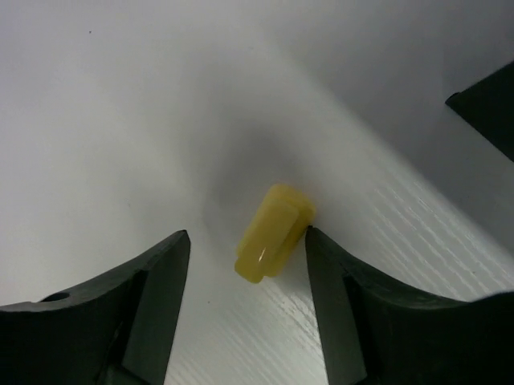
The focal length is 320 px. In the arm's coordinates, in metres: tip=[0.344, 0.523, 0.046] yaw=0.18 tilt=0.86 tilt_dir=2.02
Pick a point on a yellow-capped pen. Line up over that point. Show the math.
Yellow-capped pen: pixel (286, 212)
Going straight down, the gripper lands at: (247, 235)
Error right in the image ≈ 0.019 m
Error up in the image ≈ 0.012 m
Image right, in the arm's axes = (cos(yaw), sin(yaw)) = (cos(0.18), sin(0.18)) = (0.984, 0.179)
Image up, in the arm's axes = (-sin(yaw), cos(yaw)) = (-0.179, 0.984)
Move = error right × image right + error up × image up = 0.019 × (0.984, 0.179) + 0.012 × (-0.179, 0.984) = (0.017, 0.015) m
Goal = tip + move = (0.344, 0.523) + (0.017, 0.015) = (0.361, 0.538) m
Distance to move = √(0.017² + 0.015²) = 0.023 m
Lined up to begin with (within 0.02 m)? 0.023 ≥ 0.02, so no
